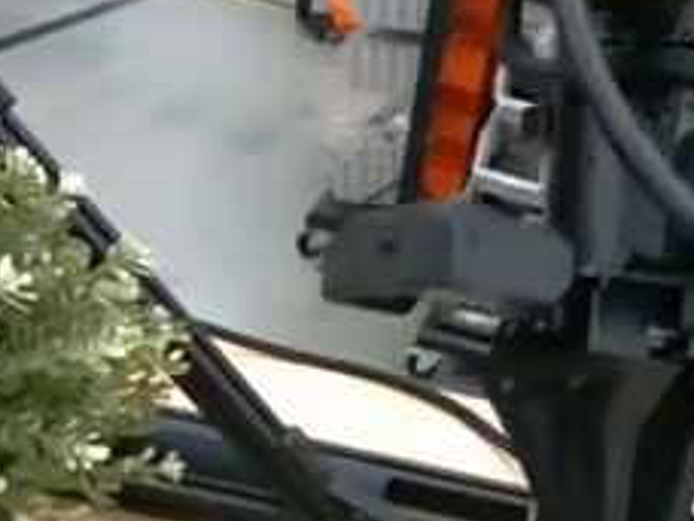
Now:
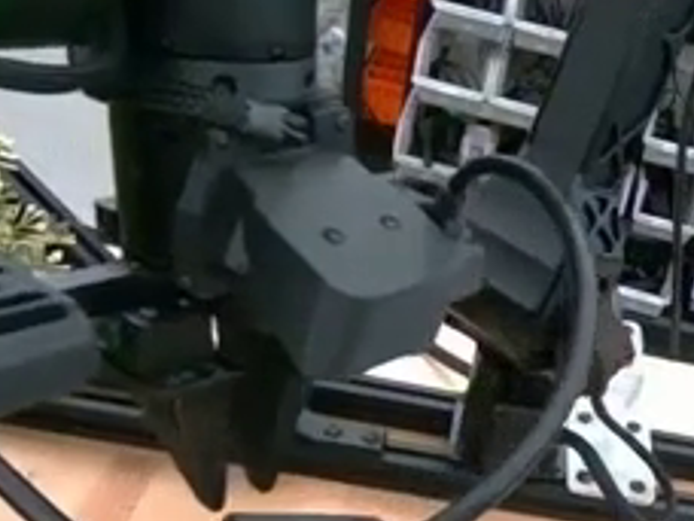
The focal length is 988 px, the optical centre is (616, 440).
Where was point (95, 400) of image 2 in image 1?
[197, 487]
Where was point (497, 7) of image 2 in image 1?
hidden
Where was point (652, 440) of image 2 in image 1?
out of view
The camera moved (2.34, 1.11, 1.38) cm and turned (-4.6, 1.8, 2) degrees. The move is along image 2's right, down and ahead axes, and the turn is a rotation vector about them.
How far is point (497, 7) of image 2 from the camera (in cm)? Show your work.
In image 1: hidden, so can't triangulate
Depth ≈ 191.2 cm
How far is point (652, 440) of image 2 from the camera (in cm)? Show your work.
In image 1: out of view, so can't triangulate
Depth ≈ 58.8 cm
